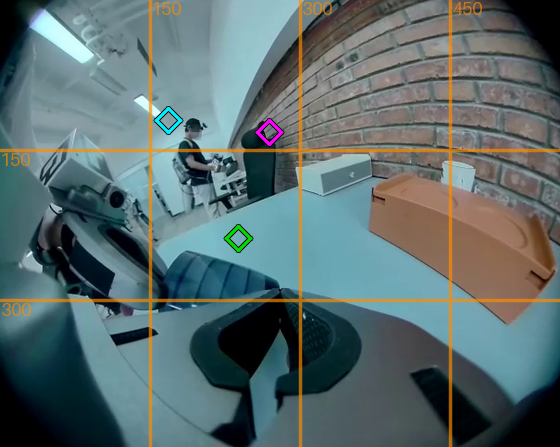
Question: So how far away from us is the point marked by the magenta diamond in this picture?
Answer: ~108.0 cm

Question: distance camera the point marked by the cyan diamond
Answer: ~275.3 cm

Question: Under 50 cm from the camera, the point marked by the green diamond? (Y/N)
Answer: Y

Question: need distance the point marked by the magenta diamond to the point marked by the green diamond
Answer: ~112.5 cm

